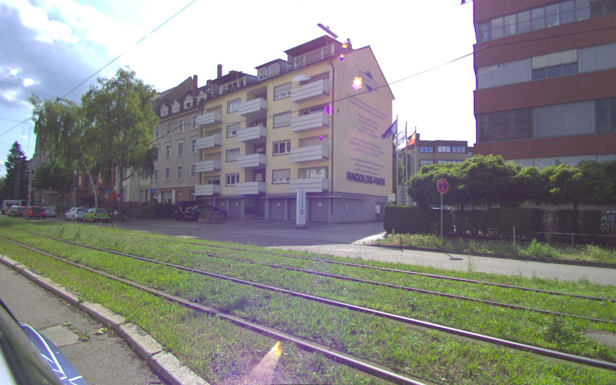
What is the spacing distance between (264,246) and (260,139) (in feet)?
70.0

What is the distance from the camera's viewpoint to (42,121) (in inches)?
1328

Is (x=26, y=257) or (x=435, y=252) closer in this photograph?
(x=26, y=257)

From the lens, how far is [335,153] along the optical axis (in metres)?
28.0

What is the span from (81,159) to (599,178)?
44.1 metres

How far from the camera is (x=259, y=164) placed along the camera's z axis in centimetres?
3266

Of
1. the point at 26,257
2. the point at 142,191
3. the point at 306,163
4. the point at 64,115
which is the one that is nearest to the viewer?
the point at 26,257

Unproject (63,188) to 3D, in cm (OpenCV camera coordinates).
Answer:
(-5898, -80, 7882)

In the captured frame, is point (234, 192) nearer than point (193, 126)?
Yes

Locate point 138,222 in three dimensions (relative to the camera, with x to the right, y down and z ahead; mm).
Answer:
(-17028, 3158, 33003)

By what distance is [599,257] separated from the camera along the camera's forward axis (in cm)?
1028

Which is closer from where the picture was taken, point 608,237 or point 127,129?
point 608,237

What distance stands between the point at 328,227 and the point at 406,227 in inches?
333

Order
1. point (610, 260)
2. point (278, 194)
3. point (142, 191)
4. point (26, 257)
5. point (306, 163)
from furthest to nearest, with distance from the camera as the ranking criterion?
point (142, 191) > point (278, 194) > point (306, 163) > point (610, 260) > point (26, 257)

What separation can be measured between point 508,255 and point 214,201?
107 ft

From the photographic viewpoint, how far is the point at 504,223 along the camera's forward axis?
14807 millimetres

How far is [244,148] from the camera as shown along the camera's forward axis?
117ft

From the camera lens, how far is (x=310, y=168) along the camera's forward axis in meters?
29.8

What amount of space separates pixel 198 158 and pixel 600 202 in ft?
126

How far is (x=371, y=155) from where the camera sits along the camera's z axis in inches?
1313

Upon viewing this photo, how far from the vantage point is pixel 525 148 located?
2699 centimetres

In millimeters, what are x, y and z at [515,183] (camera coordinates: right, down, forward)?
(9687, -366, 14611)

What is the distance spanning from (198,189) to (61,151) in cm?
1468
